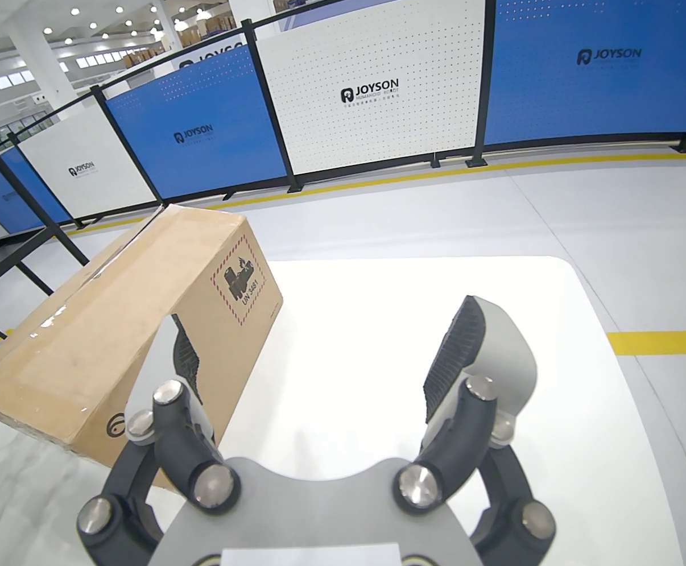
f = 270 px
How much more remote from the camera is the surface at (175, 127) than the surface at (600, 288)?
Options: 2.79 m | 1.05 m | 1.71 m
1.05 m

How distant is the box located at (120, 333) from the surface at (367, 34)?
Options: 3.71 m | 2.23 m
2.23 m

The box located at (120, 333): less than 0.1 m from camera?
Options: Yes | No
No

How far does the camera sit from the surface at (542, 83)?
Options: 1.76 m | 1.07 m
1.76 m

